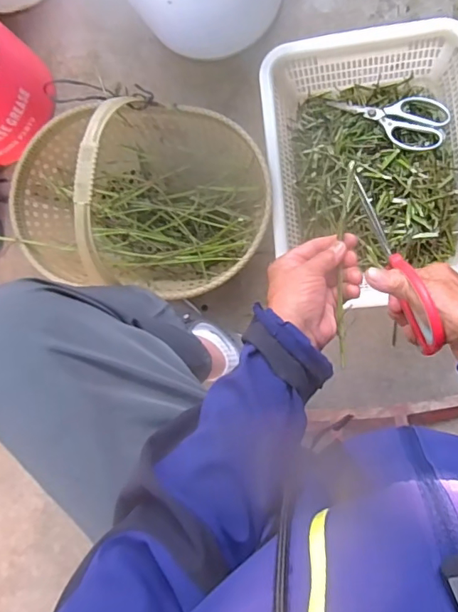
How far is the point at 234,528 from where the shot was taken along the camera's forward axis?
364mm

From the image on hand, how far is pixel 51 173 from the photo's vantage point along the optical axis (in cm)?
88.2

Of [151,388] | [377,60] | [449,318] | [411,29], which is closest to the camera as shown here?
[449,318]

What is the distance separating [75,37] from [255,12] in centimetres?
39.6

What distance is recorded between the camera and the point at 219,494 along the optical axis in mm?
379

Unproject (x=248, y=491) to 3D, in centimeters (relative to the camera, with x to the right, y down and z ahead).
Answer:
(1.7, 13.6, 38.2)

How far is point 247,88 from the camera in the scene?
88.4 cm

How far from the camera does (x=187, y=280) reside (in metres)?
0.855

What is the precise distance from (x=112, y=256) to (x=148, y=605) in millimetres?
646

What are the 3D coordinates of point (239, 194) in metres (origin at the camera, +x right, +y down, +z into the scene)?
(0.020, -0.189, 0.826)

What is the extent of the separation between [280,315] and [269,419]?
91 millimetres

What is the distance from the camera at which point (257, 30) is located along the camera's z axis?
83.3 cm

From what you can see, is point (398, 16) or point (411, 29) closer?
point (411, 29)

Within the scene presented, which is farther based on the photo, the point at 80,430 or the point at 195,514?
the point at 80,430

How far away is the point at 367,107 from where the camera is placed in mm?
791

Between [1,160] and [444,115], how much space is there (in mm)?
817

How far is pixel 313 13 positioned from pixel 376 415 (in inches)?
28.28

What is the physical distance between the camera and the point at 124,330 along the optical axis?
49.4 cm

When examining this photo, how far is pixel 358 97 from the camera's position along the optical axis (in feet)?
2.641

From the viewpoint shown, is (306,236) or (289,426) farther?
(306,236)

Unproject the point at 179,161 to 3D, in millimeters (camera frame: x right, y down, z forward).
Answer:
(-83, -253, 856)

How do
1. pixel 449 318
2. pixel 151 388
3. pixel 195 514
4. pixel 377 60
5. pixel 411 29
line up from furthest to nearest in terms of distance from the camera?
pixel 377 60 > pixel 411 29 > pixel 151 388 > pixel 449 318 > pixel 195 514

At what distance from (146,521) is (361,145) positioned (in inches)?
26.00
